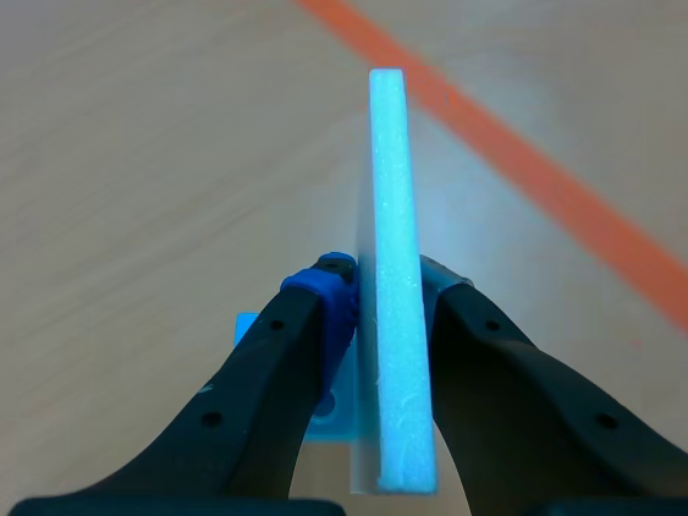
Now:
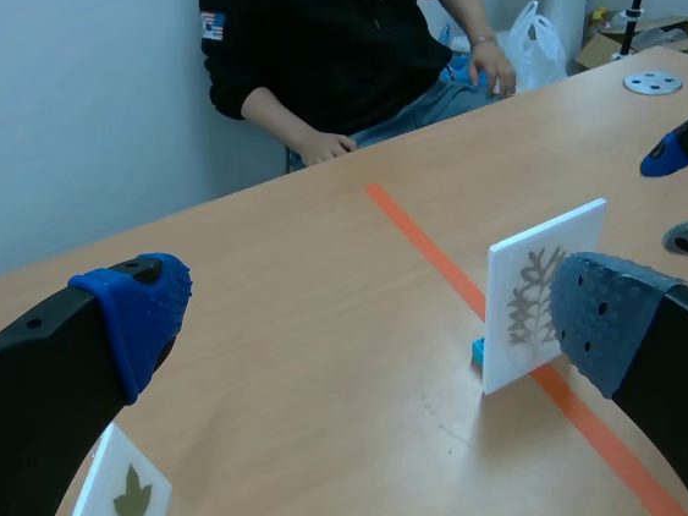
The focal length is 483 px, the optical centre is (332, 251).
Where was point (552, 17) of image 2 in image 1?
out of view
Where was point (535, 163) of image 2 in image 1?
out of view
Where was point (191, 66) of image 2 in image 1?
out of view
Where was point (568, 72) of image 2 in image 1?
out of view
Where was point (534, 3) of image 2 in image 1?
out of view
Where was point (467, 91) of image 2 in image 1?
out of view
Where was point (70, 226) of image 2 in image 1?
out of view
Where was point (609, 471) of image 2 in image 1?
out of view
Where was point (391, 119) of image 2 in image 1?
out of view
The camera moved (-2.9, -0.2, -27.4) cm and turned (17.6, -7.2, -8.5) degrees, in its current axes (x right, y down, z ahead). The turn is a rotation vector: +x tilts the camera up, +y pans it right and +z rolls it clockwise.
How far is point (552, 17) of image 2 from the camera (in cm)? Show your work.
Same point in image 1: out of view, so can't triangulate
Depth: about 210.8 cm
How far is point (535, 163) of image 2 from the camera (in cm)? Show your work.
Same point in image 1: out of view, so can't triangulate
Depth: about 60.3 cm
